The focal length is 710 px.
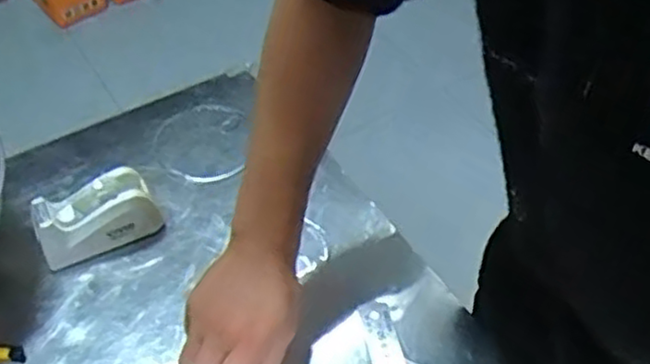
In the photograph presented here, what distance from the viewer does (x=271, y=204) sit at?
56.6 cm

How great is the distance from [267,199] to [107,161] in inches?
11.16

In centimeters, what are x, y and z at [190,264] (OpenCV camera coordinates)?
(-13.1, 8.1, 69.1)

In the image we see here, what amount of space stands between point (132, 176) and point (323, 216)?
205mm

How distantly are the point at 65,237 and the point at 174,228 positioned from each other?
10.8cm

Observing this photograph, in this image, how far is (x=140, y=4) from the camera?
7.824 feet

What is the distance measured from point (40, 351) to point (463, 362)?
0.375 m

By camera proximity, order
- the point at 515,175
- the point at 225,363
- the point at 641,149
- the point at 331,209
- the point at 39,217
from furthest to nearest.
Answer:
1. the point at 331,209
2. the point at 39,217
3. the point at 225,363
4. the point at 515,175
5. the point at 641,149

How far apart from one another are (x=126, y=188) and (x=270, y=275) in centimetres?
20.4

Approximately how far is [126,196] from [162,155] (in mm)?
108

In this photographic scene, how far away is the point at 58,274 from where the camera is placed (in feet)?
2.216

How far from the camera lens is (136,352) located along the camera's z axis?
65.3cm

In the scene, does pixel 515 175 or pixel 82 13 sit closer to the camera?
pixel 515 175

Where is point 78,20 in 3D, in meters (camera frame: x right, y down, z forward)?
(-0.764, -0.502, 2.218)

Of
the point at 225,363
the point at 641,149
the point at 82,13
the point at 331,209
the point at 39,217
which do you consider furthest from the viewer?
the point at 82,13

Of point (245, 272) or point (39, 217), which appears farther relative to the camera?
point (39, 217)

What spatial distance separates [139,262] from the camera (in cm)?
69.7

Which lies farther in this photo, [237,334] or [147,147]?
[147,147]

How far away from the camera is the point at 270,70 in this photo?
554 mm

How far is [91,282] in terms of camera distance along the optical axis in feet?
2.219

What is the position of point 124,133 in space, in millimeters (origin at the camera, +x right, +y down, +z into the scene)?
(-226, -55, 803)

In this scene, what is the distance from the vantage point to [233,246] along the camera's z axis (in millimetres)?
585

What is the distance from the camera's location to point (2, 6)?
7.222 ft
